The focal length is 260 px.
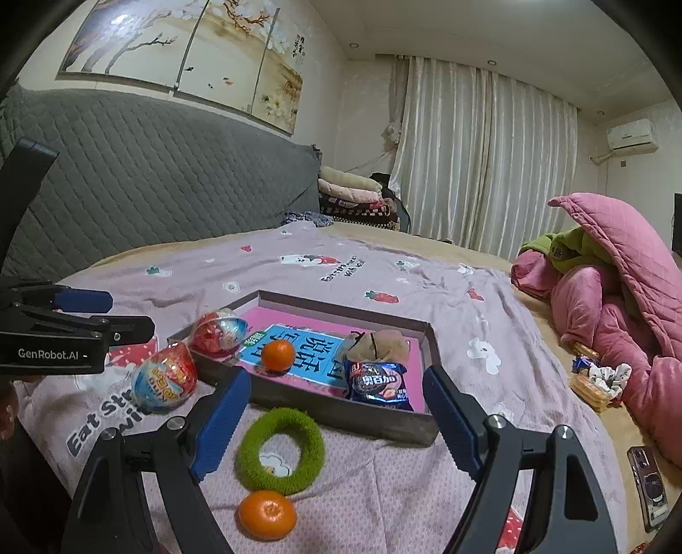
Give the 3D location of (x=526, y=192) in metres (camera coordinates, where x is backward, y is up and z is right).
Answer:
(-2.130, 1.150, 2.033)

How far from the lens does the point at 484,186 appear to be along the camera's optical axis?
89.71 inches

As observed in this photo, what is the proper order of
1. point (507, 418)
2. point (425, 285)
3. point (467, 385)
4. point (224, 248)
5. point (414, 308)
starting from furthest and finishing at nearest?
point (224, 248)
point (425, 285)
point (414, 308)
point (467, 385)
point (507, 418)

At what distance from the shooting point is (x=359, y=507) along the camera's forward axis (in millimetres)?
147

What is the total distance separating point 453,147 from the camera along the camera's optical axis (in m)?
2.243

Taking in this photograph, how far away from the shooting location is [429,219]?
8.669 feet

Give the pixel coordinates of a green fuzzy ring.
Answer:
(279, 452)

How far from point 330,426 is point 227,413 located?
0.516ft

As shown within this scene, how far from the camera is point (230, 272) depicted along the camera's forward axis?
552 millimetres

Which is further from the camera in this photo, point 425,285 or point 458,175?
point 458,175

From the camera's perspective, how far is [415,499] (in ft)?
0.482

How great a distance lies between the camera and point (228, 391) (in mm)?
91

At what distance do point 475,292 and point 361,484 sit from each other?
640 mm

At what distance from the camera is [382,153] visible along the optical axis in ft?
8.398

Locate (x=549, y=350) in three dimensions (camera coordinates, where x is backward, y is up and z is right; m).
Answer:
(-0.406, -0.108, 0.437)

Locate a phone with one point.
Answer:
(648, 486)

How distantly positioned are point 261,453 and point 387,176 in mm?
2891

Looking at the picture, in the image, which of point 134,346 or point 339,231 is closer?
point 134,346

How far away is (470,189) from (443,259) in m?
1.894
